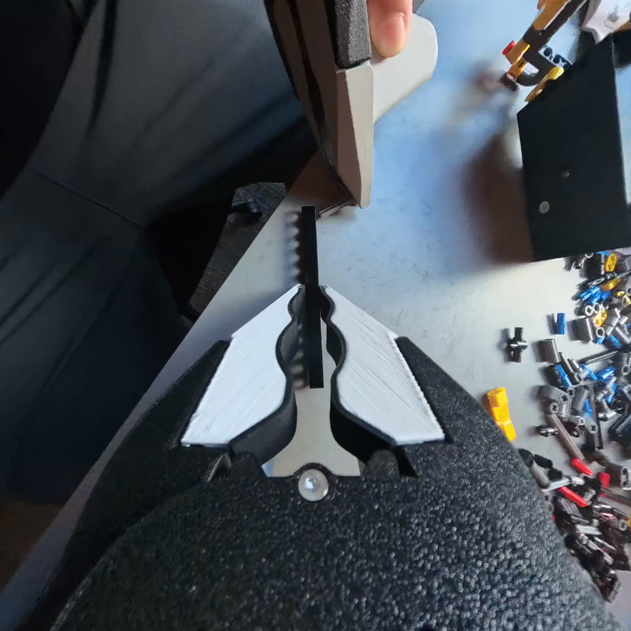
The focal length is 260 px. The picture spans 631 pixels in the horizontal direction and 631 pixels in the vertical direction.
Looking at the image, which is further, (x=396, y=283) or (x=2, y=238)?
(x=2, y=238)

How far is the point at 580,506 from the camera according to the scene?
18.1 cm

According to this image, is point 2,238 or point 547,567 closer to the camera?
point 547,567

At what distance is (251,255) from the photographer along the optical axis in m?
0.150

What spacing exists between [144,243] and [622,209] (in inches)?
14.26

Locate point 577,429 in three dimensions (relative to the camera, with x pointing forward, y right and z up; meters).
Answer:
(0.183, 0.181, -0.078)

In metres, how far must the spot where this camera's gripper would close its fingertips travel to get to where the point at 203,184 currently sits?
0.212

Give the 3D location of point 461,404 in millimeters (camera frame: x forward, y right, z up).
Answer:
(73, 40, -25)

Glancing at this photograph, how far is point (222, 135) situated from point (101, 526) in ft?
1.009

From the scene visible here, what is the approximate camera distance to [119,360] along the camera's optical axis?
0.234 meters

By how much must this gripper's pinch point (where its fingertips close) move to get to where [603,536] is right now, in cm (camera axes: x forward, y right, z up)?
(2.8, 19.7, -16.5)

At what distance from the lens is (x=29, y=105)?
0.185 m

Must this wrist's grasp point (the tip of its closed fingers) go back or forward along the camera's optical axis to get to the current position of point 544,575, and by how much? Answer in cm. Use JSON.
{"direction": "back", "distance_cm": 11.0}

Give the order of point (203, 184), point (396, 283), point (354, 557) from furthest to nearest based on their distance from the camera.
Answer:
point (203, 184) → point (396, 283) → point (354, 557)

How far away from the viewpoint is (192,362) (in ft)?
0.459

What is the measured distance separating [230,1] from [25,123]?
7.92 inches

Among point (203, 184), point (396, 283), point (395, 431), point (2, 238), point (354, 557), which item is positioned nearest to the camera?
point (354, 557)

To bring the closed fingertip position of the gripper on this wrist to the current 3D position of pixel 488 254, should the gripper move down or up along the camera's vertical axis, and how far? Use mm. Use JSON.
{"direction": "up", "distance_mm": 29}

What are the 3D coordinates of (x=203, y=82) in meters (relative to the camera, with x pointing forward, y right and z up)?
(0.239, -0.101, 0.210)

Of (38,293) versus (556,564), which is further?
(38,293)

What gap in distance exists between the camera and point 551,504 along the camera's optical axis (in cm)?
17.8

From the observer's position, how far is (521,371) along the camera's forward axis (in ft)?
0.602

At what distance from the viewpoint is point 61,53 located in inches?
7.83

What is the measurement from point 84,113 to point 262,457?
29.6 centimetres

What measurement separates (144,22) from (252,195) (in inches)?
24.32

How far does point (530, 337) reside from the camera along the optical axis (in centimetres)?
18.7

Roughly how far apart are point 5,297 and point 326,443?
0.252 meters
